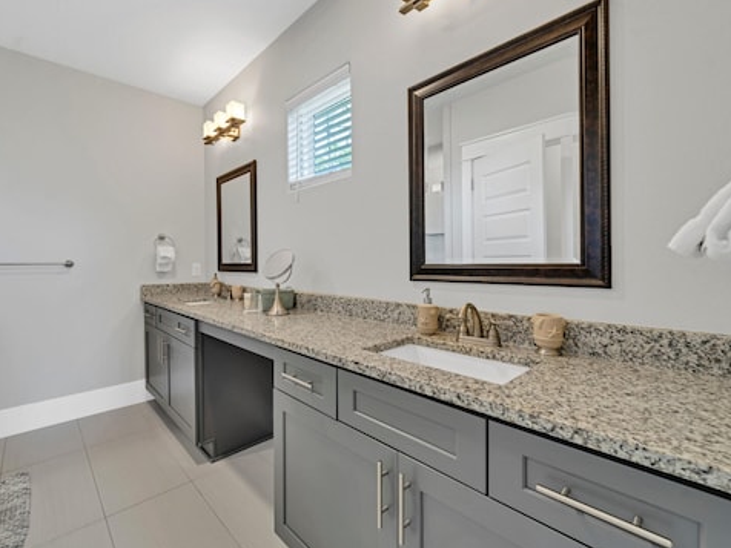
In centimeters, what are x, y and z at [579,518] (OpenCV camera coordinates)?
(37, 42, 67)

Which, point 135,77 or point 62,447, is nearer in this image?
point 62,447

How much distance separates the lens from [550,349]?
3.77 ft

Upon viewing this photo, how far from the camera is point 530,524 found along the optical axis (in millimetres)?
720

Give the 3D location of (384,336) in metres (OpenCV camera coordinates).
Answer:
(0.06, 0.24, 1.41)

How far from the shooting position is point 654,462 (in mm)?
575

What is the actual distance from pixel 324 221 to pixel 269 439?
1.44 meters

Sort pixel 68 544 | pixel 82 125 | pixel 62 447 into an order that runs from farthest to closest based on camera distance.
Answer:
pixel 82 125, pixel 62 447, pixel 68 544

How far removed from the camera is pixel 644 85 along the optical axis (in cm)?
104

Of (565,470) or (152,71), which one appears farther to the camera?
(152,71)

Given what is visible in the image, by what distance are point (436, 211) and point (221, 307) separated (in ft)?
5.13

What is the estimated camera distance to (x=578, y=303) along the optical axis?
117cm

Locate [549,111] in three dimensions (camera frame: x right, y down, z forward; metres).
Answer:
(0.59, -0.53, 1.21)

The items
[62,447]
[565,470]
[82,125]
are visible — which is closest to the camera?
[565,470]

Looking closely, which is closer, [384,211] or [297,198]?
[384,211]

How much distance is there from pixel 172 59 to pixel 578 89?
259cm

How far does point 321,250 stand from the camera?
2.03 metres

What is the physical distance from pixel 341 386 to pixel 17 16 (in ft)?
9.30

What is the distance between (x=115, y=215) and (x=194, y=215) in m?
0.62

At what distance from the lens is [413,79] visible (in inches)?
60.8

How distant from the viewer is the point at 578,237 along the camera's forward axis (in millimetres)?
1160

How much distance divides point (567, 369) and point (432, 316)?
0.50 m

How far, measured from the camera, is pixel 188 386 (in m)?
2.05
